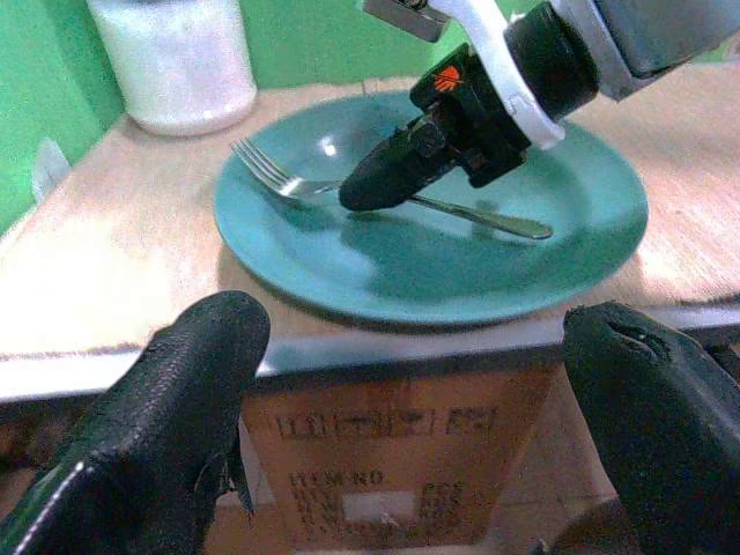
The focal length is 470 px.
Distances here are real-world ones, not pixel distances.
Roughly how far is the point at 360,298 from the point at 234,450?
12.9 cm

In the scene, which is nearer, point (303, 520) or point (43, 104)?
point (43, 104)

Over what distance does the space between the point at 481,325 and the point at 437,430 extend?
30.8cm

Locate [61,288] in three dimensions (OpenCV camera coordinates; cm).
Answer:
(-16.3, 0.6, 24.4)

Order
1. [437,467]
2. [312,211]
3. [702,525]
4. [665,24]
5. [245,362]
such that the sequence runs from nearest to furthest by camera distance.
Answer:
[702,525], [245,362], [665,24], [312,211], [437,467]

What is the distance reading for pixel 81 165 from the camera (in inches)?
13.50

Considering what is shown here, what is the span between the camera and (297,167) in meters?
0.304

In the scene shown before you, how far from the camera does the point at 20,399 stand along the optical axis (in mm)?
198

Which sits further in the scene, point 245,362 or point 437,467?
point 437,467

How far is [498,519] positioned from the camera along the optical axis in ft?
2.646

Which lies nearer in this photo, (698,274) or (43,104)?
(698,274)

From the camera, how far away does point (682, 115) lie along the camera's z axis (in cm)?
39.3

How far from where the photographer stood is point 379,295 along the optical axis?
22.6 centimetres

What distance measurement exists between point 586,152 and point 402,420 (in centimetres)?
30.1

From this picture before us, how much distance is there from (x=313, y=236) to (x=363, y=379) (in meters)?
0.093

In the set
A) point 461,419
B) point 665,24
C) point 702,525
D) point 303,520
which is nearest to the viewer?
point 702,525

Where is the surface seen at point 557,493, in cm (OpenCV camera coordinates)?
(32.2, 37.9, 82.1)

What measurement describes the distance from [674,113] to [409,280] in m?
0.312

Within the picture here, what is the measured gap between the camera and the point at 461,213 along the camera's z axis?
0.901ft

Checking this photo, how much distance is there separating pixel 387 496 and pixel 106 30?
1.963ft

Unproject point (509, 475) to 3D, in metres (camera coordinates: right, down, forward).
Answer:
(0.171, 0.252, 0.594)

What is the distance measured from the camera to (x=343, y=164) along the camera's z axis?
1.050ft

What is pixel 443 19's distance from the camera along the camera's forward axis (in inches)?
7.78
